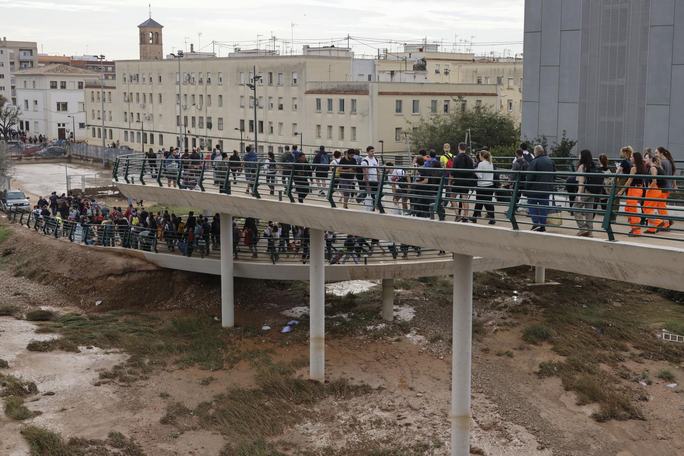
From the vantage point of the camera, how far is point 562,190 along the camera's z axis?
18.5 m

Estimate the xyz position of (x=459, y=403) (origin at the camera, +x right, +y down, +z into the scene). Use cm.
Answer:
(236, 353, 1514)

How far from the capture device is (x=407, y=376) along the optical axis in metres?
21.1

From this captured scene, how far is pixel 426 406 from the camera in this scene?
768 inches

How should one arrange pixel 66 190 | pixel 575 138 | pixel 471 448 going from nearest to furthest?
pixel 471 448, pixel 575 138, pixel 66 190

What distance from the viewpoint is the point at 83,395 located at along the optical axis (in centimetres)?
1966

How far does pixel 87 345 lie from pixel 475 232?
14756 millimetres

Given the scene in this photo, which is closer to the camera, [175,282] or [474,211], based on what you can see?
[474,211]

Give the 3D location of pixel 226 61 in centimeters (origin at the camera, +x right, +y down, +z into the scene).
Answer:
(-999, -1435, 6494)

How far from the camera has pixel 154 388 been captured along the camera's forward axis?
67.3ft

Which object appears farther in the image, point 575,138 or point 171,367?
point 575,138

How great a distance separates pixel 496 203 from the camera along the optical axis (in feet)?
40.4

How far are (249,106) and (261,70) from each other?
3.32 metres

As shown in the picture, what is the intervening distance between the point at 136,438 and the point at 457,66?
6568 cm

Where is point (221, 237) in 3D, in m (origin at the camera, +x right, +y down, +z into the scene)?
(-3.77, 0.30, 23.53)

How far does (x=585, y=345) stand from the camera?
23219mm

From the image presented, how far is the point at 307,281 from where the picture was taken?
2920cm

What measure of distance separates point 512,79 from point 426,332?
53250mm

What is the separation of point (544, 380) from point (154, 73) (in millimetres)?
62987

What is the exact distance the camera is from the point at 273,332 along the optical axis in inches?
960

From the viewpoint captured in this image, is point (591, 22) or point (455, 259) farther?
point (591, 22)

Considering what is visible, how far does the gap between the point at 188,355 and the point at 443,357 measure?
7.64m

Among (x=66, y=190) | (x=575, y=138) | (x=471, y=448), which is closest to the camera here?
(x=471, y=448)
